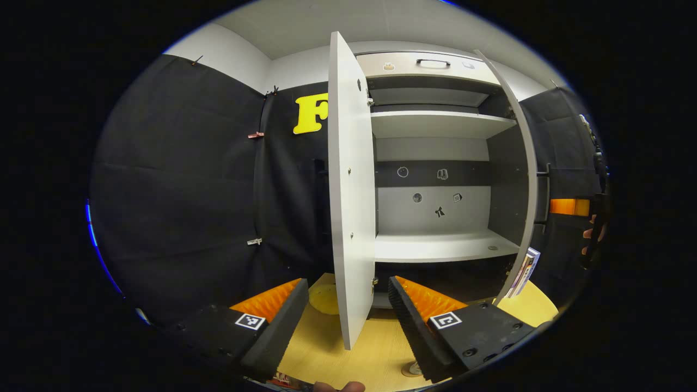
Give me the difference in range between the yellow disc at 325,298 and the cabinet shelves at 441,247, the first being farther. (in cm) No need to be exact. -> Approximately 15 centimeters.
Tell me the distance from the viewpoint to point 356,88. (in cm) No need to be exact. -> Maybe 31 centimeters.
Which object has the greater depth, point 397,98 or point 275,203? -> Point 275,203.
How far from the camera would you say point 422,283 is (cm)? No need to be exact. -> About 57 centimeters.
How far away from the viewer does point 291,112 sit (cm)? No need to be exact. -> 101 centimeters, roughly.
